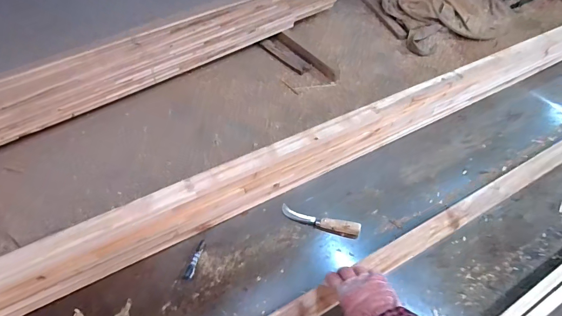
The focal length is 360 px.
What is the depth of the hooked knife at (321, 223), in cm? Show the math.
Opposite edges: (282, 212), (360, 232)
Physical size parallel to the image plane ~ 17.5 cm
Size in pixels = sqrt((360 - 282)**2 + (232 - 212)**2) = 81 px
Depth = focal length * physical size / size in pixels = 360 * 17.5 / 81 = 77.8 cm
